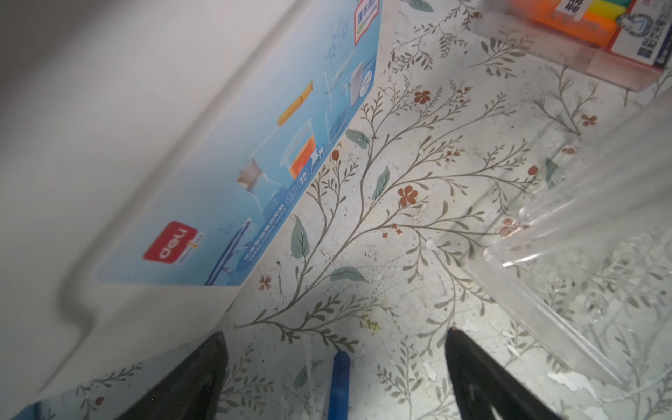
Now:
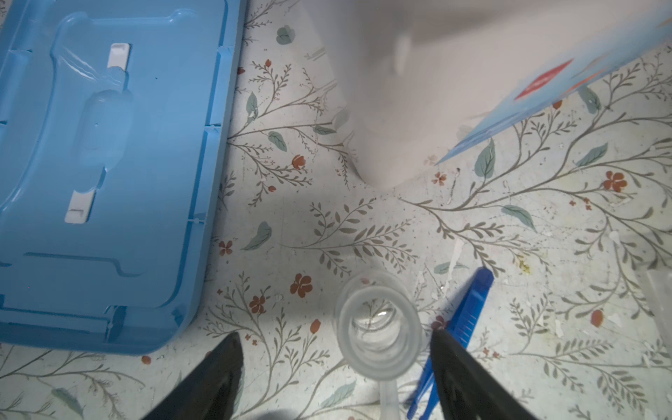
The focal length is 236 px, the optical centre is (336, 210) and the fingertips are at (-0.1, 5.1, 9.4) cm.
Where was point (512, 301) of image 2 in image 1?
[378, 370]
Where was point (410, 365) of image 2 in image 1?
out of view
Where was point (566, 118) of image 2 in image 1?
[348, 163]
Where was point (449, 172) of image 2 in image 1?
[271, 271]
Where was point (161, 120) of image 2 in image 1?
out of view
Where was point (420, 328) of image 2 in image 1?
out of view
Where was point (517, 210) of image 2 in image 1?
[343, 271]
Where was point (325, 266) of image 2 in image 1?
out of view
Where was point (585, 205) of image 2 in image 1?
[395, 231]
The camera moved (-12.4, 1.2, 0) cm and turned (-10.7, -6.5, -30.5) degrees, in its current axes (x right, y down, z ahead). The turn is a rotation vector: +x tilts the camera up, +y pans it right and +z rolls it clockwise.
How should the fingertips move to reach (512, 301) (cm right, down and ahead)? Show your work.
Same point in image 1: (378, 370)
Lens distortion: small
With the camera's turn undone = (378, 370) rotated by (10.7, 6.5, 30.5) degrees = (330, 320)
Disparity in x = 330 - 512 = -182 px
Pixels from centre = 330 - 336 = -6 px
Depth = (focal length × move right - pixels from centre × move ahead) / disparity = (236 × (-12.4) - (-6) × 0) / (-182) = (-2926.4 - 0) / (-182) = -2926.4 / (-182) = 16.1 cm
Right of the camera ≈ 12.0 cm
Down from the camera ≈ 5.8 cm
From the fingertips = (right, down, depth) - fingertips = (12.0, 5.8, 16.1) - (-0.1, 5.1, 9.4) = (12.1, 0.7, 6.7) cm
Would the fingertips close on that exact spot? no
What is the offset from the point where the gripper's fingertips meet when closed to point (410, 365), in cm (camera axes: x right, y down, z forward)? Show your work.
Same point in image 1: out of view, so can't triangulate
Depth ≈ 9.6 cm
Right of the camera ≈ 3.0 cm
Down from the camera ≈ 5.9 cm
From the fingertips = (right, down, depth) - fingertips = (3.0, 5.9, 9.6) - (-0.1, 5.1, 9.4) = (3.1, 0.8, 0.2) cm
Would the fingertips close on that exact spot? maybe
